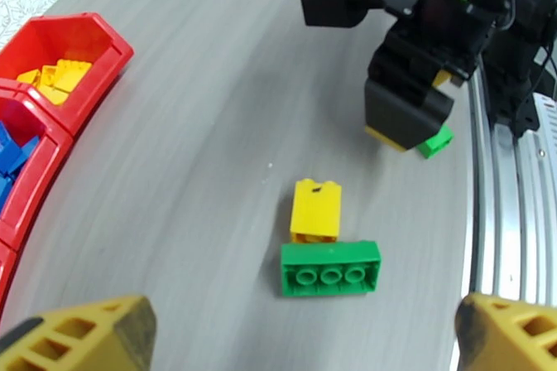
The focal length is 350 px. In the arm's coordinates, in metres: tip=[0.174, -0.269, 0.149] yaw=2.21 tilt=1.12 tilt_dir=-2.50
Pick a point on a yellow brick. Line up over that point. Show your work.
Yellow brick: pixel (315, 212)
Where the gripper would land: (299, 352)
Error right in the image ≈ 0.012 m
Error up in the image ≈ 0.091 m
Image right, in the arm's axes = (cos(yaw), sin(yaw)) = (cos(2.21), sin(2.21)) = (-0.597, 0.803)
Image up, in the arm's axes = (-sin(yaw), cos(yaw)) = (-0.803, -0.597)
Move = error right × image right + error up × image up = 0.012 × (-0.597, 0.803) + 0.091 × (-0.803, -0.597) = (-0.080, -0.045) m
New position = tip + move = (0.174, -0.269) + (-0.080, -0.045) = (0.094, -0.314) m
Length of the move = √((-0.080)² + (-0.045)²) = 0.092 m
Lined up before moving (within 0.02 m)? 0.092 ≥ 0.02, so no
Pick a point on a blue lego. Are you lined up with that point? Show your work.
Blue lego: pixel (7, 151)
Where the gripper would land: (299, 352)
Error right in the image ≈ -0.274 m
Error up in the image ≈ 0.126 m
Image right, in the arm's axes = (cos(yaw), sin(yaw)) = (cos(2.21), sin(2.21)) = (-0.597, 0.803)
Image up, in the arm's axes = (-sin(yaw), cos(yaw)) = (-0.803, -0.597)
Move = error right × image right + error up × image up = -0.274 × (-0.597, 0.803) + 0.126 × (-0.803, -0.597) = (0.062, -0.295) m
New position = tip + move = (0.174, -0.269) + (0.062, -0.295) = (0.236, -0.564) m
Length of the move = √(0.062² + (-0.295)²) = 0.301 m
Lined up (within 0.02 m)? 0.301 ≥ 0.02, so no
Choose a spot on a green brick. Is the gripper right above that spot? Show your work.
Green brick: pixel (318, 267)
Where the gripper would land: (299, 352)
Error right in the image ≈ 0.013 m
Error up in the image ≈ 0.055 m
Image right, in the arm's axes = (cos(yaw), sin(yaw)) = (cos(2.21), sin(2.21)) = (-0.597, 0.803)
Image up, in the arm's axes = (-sin(yaw), cos(yaw)) = (-0.803, -0.597)
Move = error right × image right + error up × image up = 0.013 × (-0.597, 0.803) + 0.055 × (-0.803, -0.597) = (-0.052, -0.022) m
New position = tip + move = (0.174, -0.269) + (-0.052, -0.022) = (0.122, -0.291) m
Length of the move = √((-0.052)² + (-0.022)²) = 0.056 m
Lined up (within 0.02 m)? 0.056 ≥ 0.02, so no
